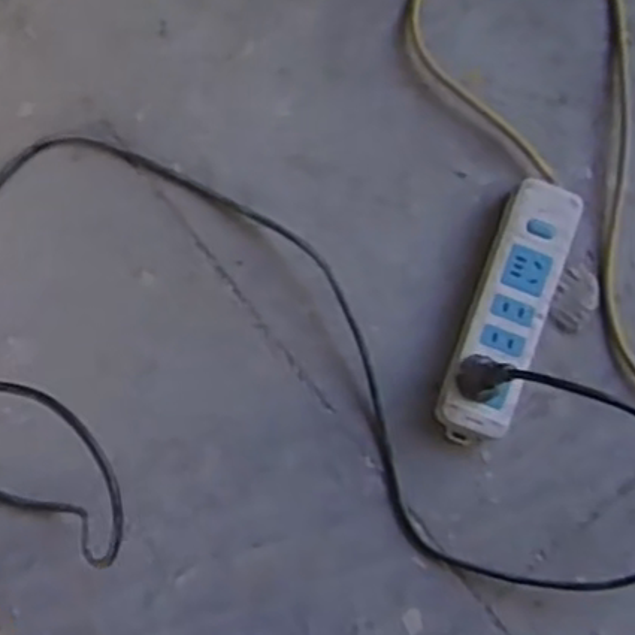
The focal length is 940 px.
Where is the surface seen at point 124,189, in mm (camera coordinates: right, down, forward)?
(-150, -100, 721)

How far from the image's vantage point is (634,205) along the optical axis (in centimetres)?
79.1

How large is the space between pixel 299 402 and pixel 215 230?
0.15 meters

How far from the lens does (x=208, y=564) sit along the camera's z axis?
68.7 cm

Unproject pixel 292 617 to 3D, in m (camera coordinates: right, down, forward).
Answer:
(-0.020, 0.224, 0.696)

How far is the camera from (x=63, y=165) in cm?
71.5

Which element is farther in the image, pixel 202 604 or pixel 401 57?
pixel 401 57

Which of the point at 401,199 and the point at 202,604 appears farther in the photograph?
the point at 401,199

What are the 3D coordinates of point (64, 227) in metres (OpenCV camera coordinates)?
(-0.194, -0.069, 0.708)

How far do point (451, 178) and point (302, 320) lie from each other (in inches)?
6.67

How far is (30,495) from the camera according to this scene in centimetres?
67.6

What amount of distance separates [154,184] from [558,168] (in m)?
0.33

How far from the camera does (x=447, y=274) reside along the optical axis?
0.75 meters

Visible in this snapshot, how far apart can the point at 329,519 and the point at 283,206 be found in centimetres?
24.4

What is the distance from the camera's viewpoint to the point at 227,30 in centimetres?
75.6

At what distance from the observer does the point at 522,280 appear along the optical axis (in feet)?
2.42

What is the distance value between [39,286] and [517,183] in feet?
1.26

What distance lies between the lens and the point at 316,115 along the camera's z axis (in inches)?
29.96

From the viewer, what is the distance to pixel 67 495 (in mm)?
675

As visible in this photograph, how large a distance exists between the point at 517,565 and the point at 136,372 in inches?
12.97
